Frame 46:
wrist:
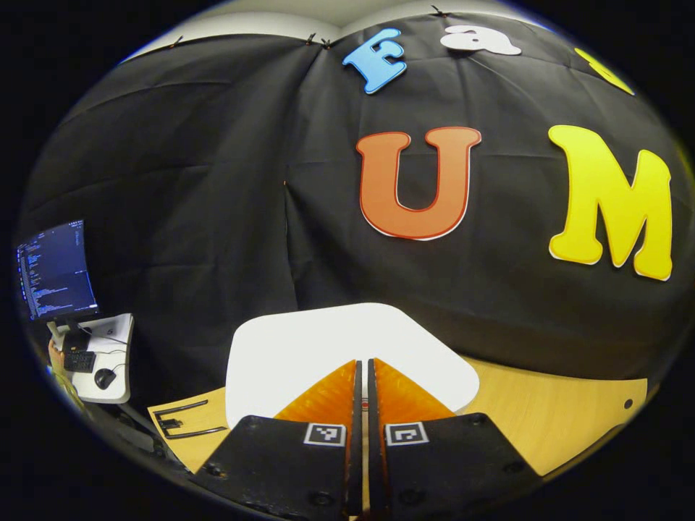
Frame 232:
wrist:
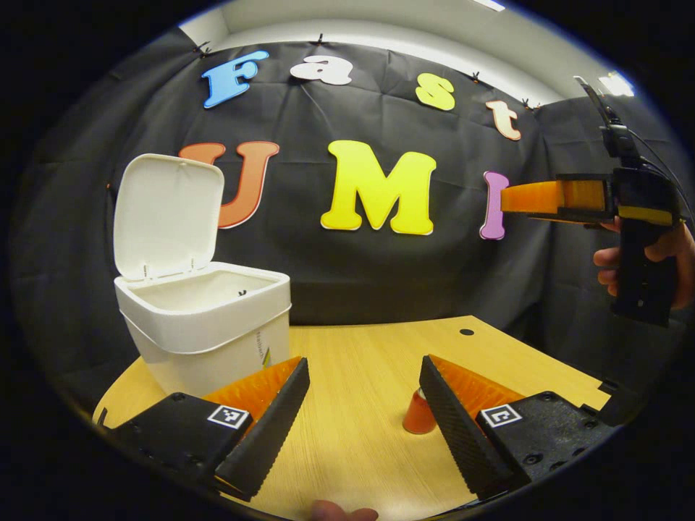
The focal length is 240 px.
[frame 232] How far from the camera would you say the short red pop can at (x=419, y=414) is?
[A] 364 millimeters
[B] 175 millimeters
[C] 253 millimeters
C
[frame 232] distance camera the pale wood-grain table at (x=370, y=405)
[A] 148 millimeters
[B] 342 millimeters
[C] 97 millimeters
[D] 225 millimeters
B
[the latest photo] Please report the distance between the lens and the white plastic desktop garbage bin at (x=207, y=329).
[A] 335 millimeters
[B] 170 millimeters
B
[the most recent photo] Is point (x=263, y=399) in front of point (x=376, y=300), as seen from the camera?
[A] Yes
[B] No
A
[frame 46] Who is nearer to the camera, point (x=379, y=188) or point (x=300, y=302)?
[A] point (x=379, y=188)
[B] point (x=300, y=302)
A
